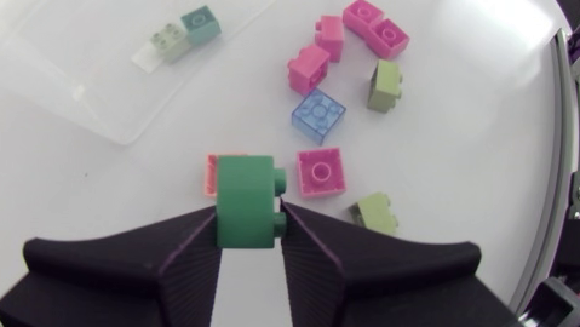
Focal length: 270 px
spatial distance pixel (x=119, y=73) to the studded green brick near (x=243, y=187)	0.243 m
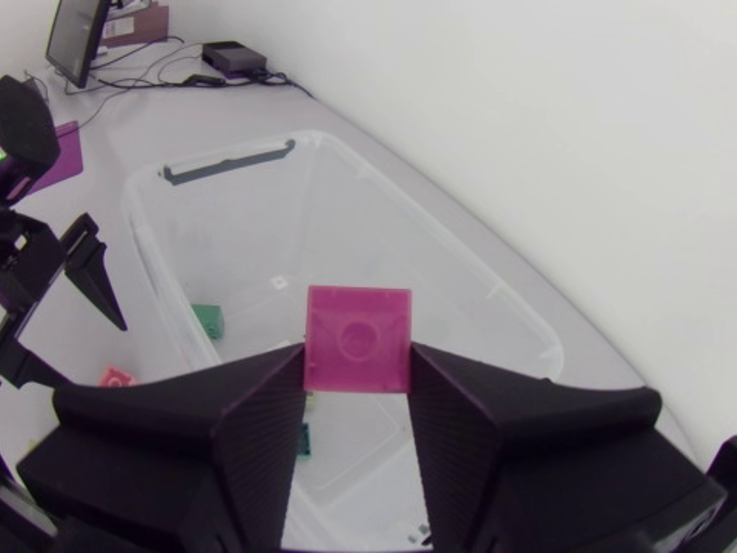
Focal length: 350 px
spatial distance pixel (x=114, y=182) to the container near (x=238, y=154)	0.333 m
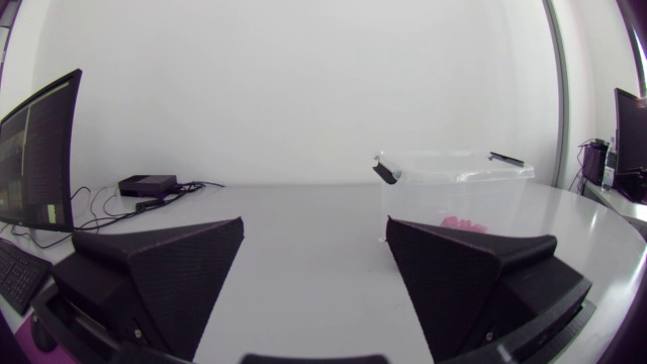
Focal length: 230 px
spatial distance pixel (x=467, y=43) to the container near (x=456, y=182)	0.815 m
